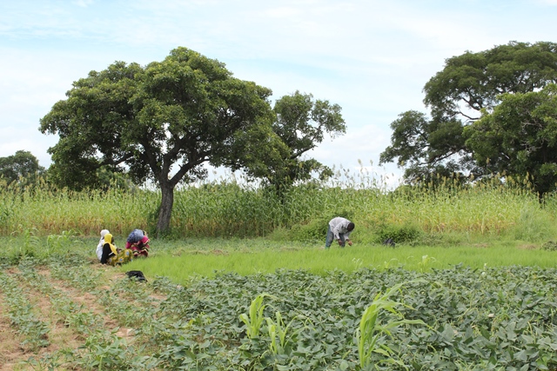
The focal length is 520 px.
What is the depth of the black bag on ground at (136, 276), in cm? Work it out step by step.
Endpoints: (125, 273), (146, 278)
Actual size ≈ 33.3 cm
Size in the image = √((146 - 125)² + (278 - 273)²) = 22 px
Depth = focal length · actual size / size in the image = 520 · 33.3 / 22 = 787.1 cm
